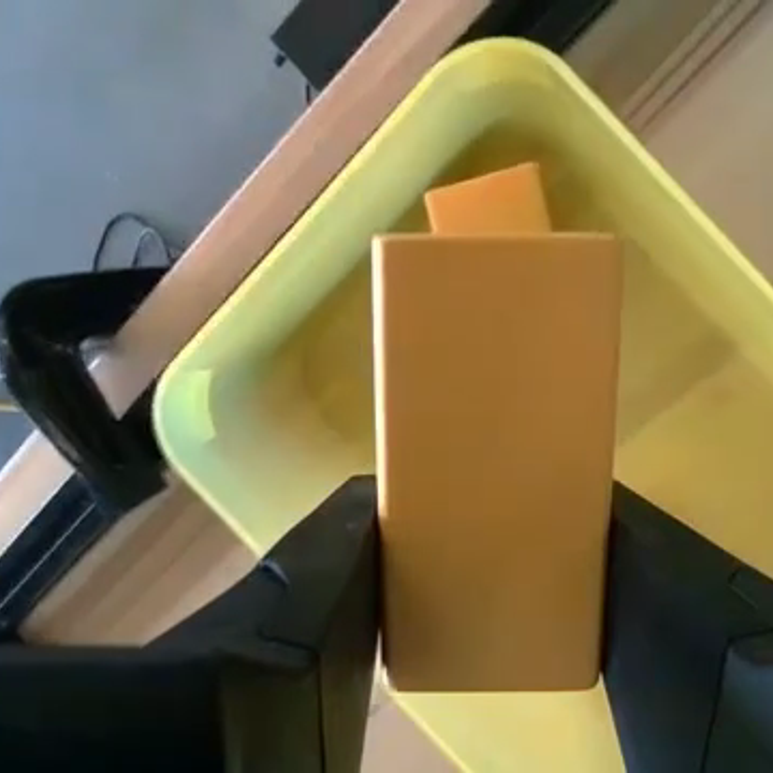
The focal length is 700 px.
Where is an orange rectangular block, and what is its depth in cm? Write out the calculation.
Location: (492, 303)
Endpoints: (498, 237), (498, 690)
Apparent span = 690 - 237 = 453 px
Physical span: about 5.8 cm
Depth = focal length * physical span / apparent span = 700 * 5.8 / 453 = 9.0 cm
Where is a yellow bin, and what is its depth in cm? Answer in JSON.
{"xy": [765, 447], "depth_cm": 20.0}
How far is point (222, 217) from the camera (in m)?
0.224
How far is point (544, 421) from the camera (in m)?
0.085
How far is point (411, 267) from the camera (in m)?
0.083
